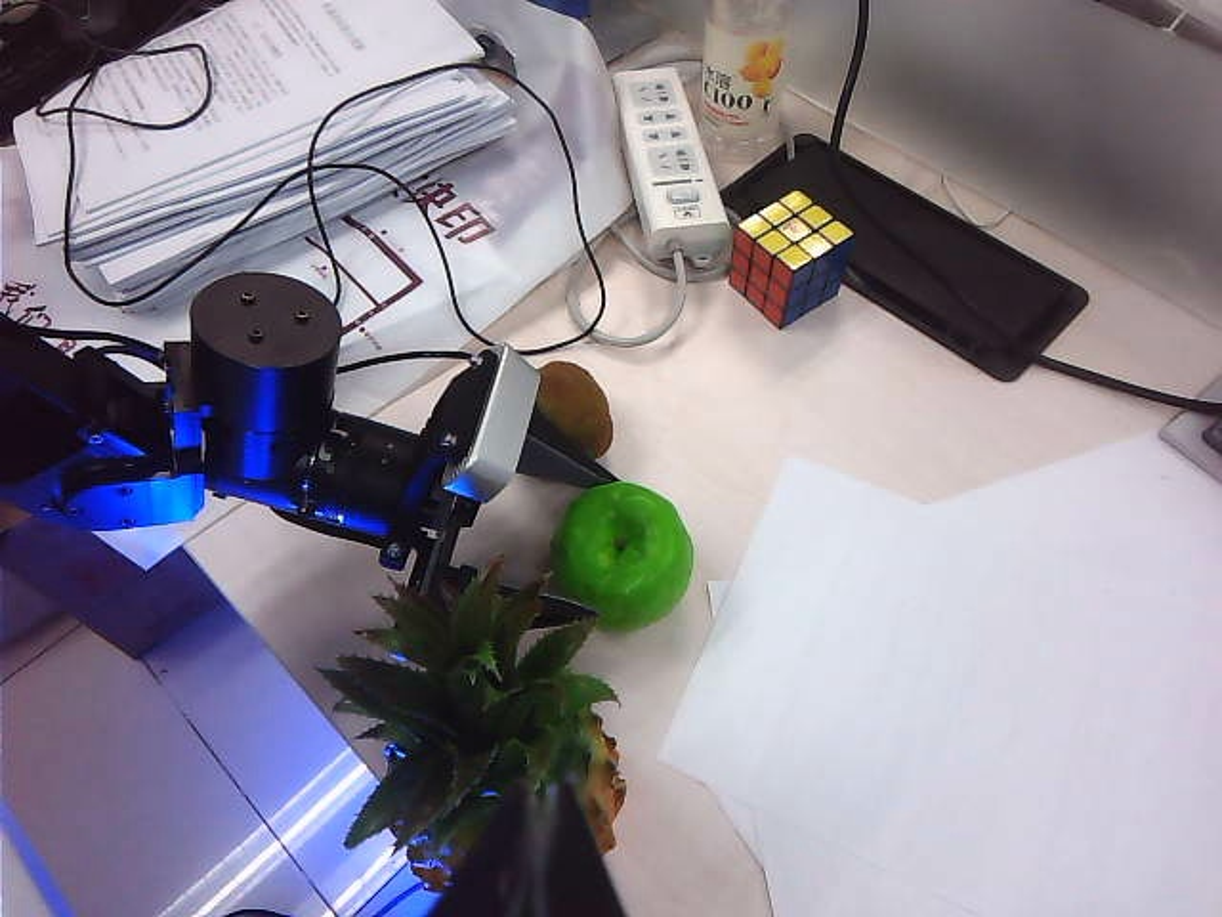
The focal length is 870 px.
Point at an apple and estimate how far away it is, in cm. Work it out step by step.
Position in the image: (621, 543)
Edges: (569, 505), (676, 600)
Apparent span = √((676 − 569)² + (600 − 505)²) = 143 px
True span ≈ 7.6 cm
Distance from the camera = focal length × true span ÷ apparent span = 870 × 7.6 ÷ 143 = 46.2 cm
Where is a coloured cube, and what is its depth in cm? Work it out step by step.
Position in the image: (791, 247)
Edges: (749, 299), (829, 214)
Apparent span = √((829 − 749)² + (299 − 214)²) = 117 px
True span ≈ 7.7 cm
Distance from the camera = focal length × true span ÷ apparent span = 870 × 7.7 ÷ 117 = 57.3 cm
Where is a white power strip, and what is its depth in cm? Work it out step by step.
Position in the image: (676, 195)
Edges: (631, 175), (708, 158)
Apparent span = √((708 − 631)² + (175 − 158)²) = 79 px
True span ≈ 6.0 cm
Distance from the camera = focal length × true span ÷ apparent span = 870 × 6.0 ÷ 79 = 66.1 cm
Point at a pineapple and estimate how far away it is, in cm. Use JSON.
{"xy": [478, 715], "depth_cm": 28.5}
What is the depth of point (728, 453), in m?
0.561
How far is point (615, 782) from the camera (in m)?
0.383
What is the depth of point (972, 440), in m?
0.565
